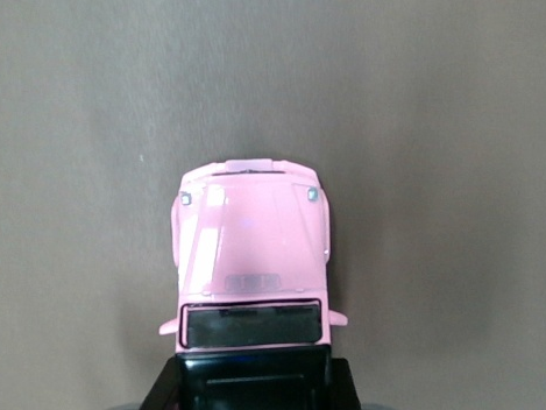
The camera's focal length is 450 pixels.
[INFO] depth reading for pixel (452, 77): 164 mm
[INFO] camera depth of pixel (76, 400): 177 mm
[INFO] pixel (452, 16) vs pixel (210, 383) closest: pixel (210, 383)
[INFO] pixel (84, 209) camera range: 170 mm
